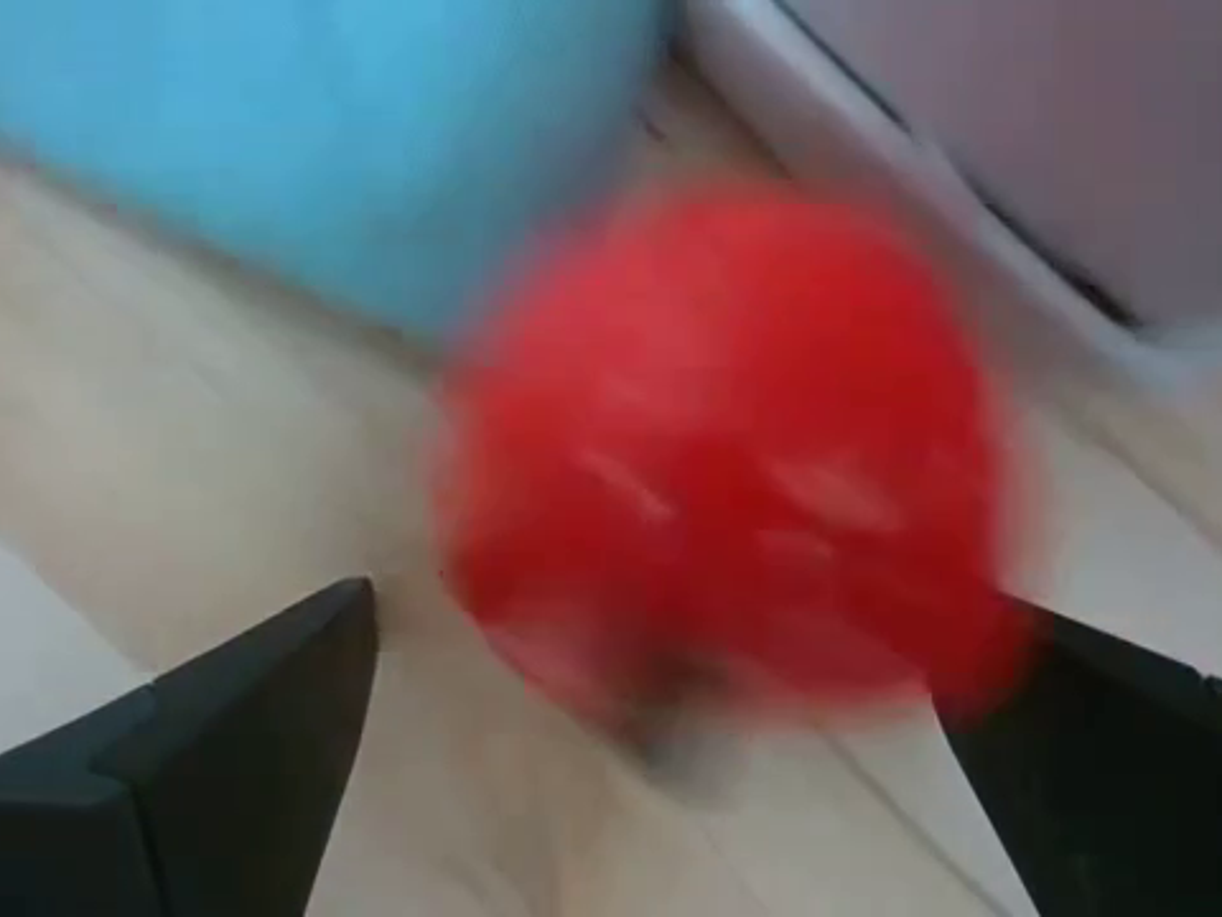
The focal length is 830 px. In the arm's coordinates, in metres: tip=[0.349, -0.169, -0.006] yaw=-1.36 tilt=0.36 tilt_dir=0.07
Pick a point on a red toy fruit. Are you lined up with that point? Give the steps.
Red toy fruit: at (721, 469)
Spot straight below the gripper: (647, 603)
Error right in the image ≈ 0.001 m
Error up in the image ≈ 0.017 m
Image right, in the arm's axes = (cos(yaw), sin(yaw)) = (cos(-1.36), sin(-1.36)) = (0.209, -0.978)
Image up, in the arm's axes = (-sin(yaw), cos(yaw)) = (0.978, 0.209)
Move = error right × image right + error up × image up = 0.001 × (0.209, -0.978) + 0.017 × (0.978, 0.209) = (0.017, 0.003) m
New position = tip + move = (0.349, -0.169) + (0.017, 0.003) = (0.366, -0.166) m
Distance to move = √(0.017² + 0.003²) = 0.017 m
Lined up (within 0.02 m)? 0.017 < 0.02, so yes
